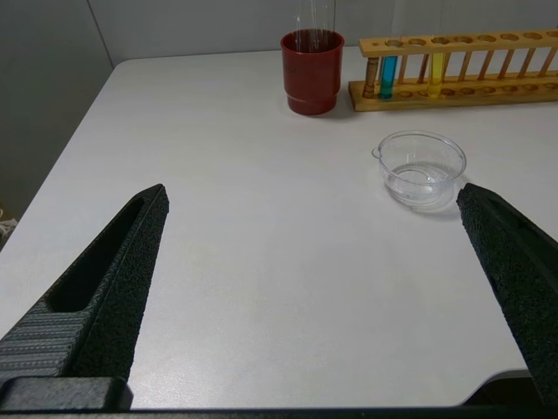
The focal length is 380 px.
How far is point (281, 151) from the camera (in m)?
0.46
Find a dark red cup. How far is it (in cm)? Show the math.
Pixel: (311, 68)
Edge pixels: (283, 72), (340, 72)
Apparent size = 340 - 283 = 57 px
True size ~ 7.3 cm
Distance from the camera = focal length * true size / apparent size = 380 * 7.3 / 57 = 48.7 cm
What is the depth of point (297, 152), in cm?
45.3
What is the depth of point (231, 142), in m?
0.47
